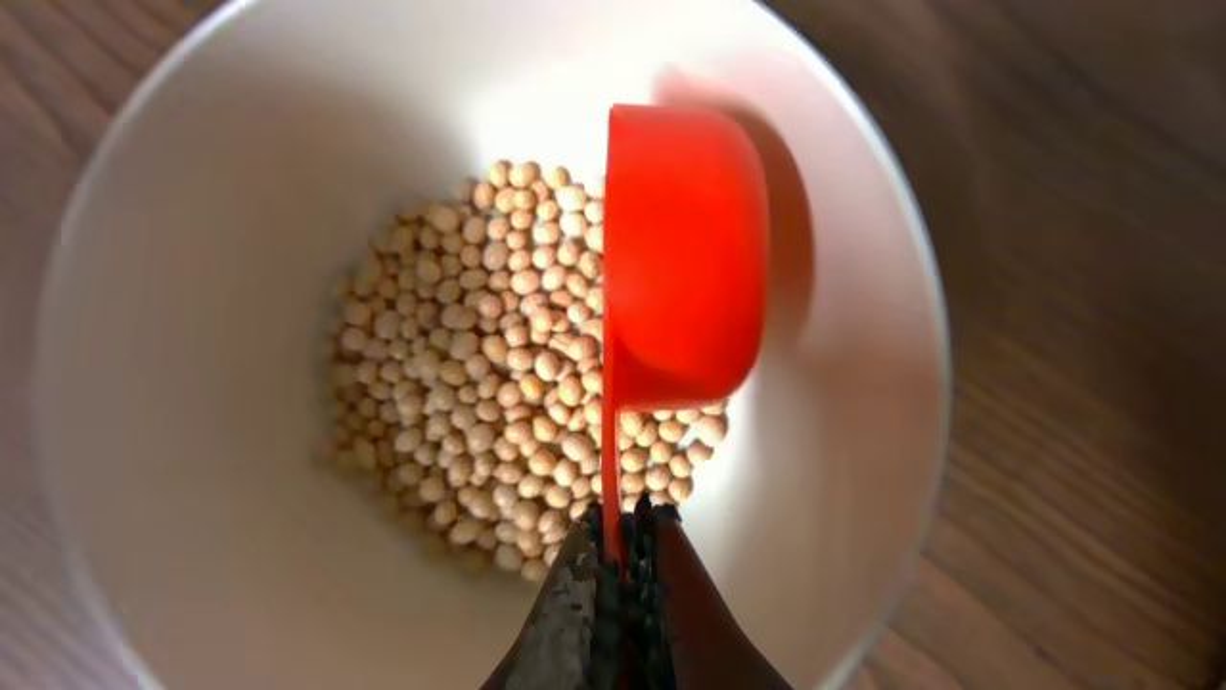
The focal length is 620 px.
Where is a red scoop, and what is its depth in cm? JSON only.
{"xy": [682, 250], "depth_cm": 10.4}
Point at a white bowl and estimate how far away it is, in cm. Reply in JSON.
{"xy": [173, 288], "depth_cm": 13.3}
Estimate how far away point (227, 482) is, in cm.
14.3
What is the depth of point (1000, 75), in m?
0.207
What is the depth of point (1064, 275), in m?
0.203
